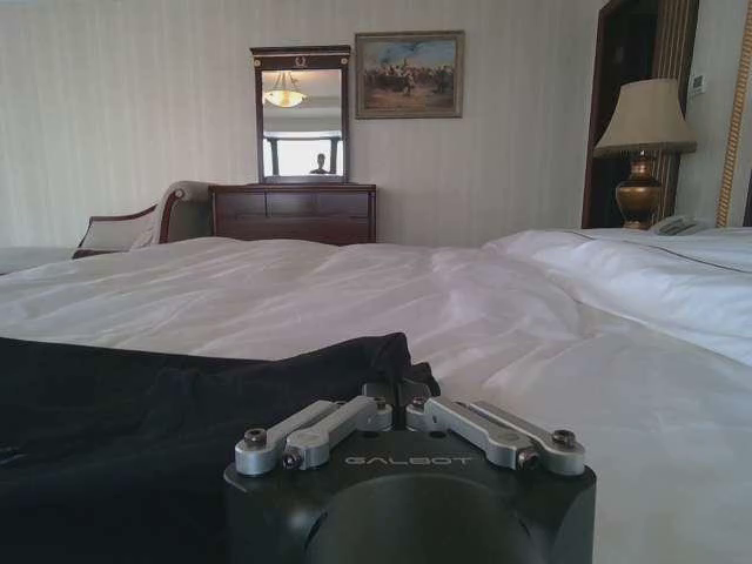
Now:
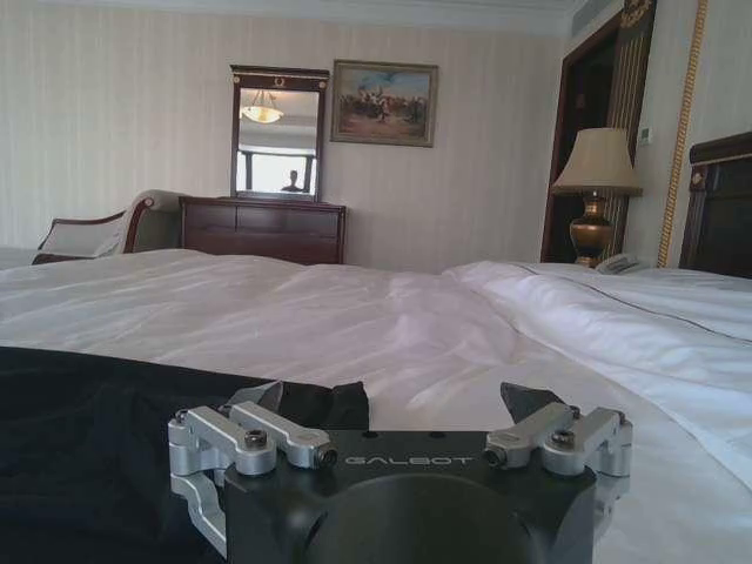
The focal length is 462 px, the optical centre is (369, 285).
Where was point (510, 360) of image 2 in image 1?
[584, 333]
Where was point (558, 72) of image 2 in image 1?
[594, 25]
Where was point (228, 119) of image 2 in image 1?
[251, 105]
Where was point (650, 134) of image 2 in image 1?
[704, 82]
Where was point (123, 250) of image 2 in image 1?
[158, 242]
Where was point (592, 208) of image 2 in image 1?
[640, 168]
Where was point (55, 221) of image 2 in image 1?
[92, 219]
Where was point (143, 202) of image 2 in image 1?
[174, 194]
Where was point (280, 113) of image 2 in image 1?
[302, 95]
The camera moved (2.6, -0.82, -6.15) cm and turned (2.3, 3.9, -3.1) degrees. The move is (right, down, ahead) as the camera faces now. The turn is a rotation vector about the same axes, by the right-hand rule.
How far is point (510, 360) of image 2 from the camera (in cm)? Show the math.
Same point in image 1: (584, 333)
Lens distortion: small
With the camera's turn undone = (584, 333) rotated by (-2.3, -3.9, 3.1) degrees = (545, 361)
Shift in x = 545 - 510 = 35 px
Pixels from centre = 545 - 369 = 176 px
Depth = (focal length * move right - pixels from centre * move ahead) / shift = (462 * 2.6 - 176 * (-6.15)) / 35 = (1201.2 - (-1082.4)) / 35 = 2283.6 / 35 = 65.2 cm
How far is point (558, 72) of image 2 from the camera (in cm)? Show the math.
Same point in image 1: (594, 25)
Lens distortion: small
With the camera's turn undone = (594, 25) rotated by (-2.3, -3.9, 3.1) degrees = (565, 67)
Shift in x = 565 - 558 = 7 px, too small to triangulate
Depth: about 351.5 cm
